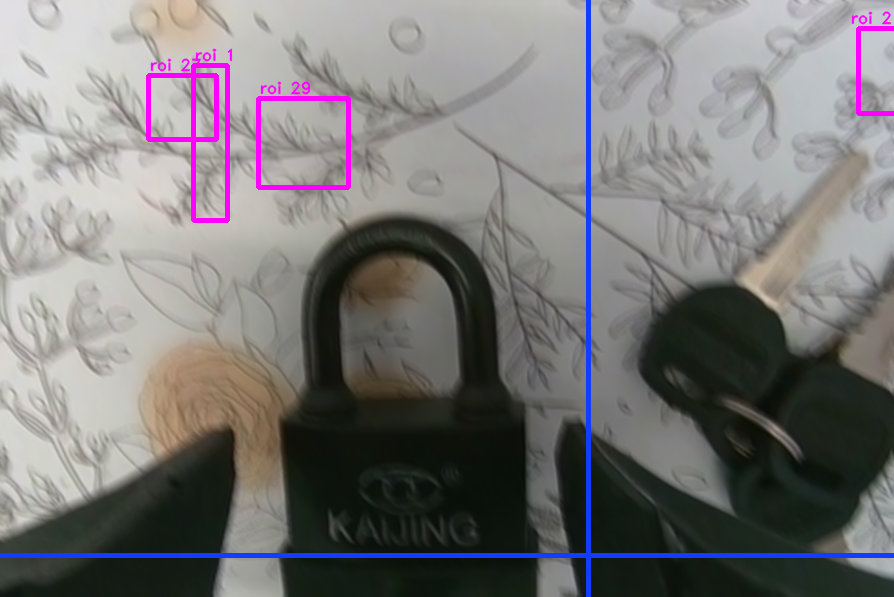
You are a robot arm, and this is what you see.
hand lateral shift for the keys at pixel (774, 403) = 0.079 m right
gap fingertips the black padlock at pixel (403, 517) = 0.015 m
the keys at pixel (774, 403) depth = 0.149 m
